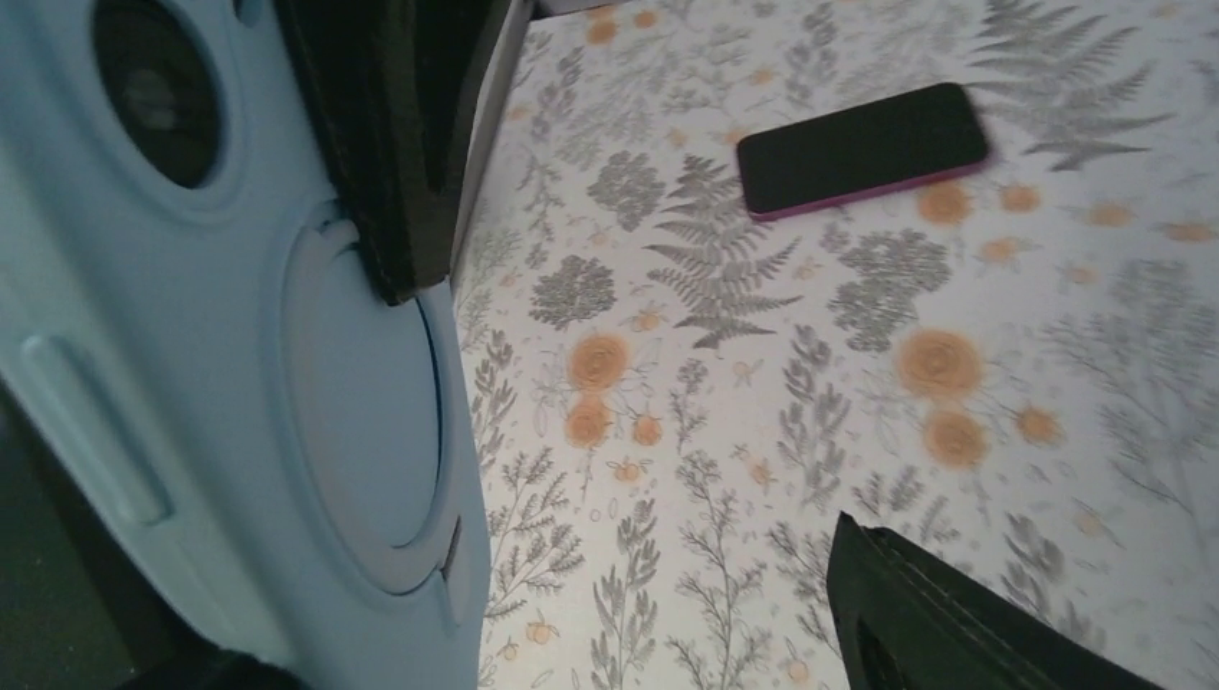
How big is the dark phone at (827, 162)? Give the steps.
True size: about 14.4 cm
Edges: (743, 185), (977, 122)
Size in the image = sqrt((977 - 743)^2 + (185 - 122)^2) = 242 px
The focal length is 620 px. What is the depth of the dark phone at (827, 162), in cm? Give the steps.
Distance from the camera = focal length * true size / size in the image = 620 * 14.4 / 242 = 36.9 cm
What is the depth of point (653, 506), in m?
0.345
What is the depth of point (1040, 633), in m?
0.062
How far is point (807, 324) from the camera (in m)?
0.362
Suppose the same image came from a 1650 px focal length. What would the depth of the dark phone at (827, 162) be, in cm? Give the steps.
Distance from the camera = focal length * true size / size in the image = 1650 * 14.4 / 242 = 98.2 cm
